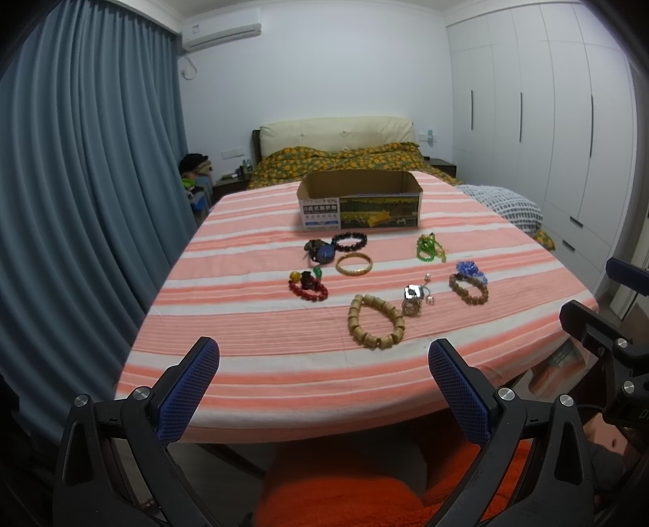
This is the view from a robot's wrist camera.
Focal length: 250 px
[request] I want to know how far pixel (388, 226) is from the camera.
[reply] Approx. 0.57 meters.
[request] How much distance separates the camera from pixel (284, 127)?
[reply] Approx. 2.24 meters.
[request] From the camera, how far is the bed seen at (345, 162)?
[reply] Approx. 2.26 meters.
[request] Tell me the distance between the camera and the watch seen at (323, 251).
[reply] Approx. 0.46 meters.
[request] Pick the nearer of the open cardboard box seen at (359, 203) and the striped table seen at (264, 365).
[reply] The striped table.
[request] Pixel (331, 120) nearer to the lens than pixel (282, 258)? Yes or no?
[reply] No.
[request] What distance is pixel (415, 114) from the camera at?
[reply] Approx. 2.40 meters.
